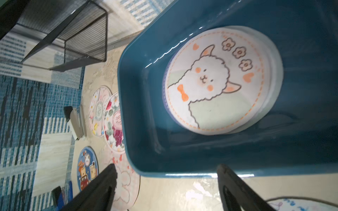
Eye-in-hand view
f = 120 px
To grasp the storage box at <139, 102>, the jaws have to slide left.
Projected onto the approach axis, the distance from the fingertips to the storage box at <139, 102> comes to 7.8 inches.
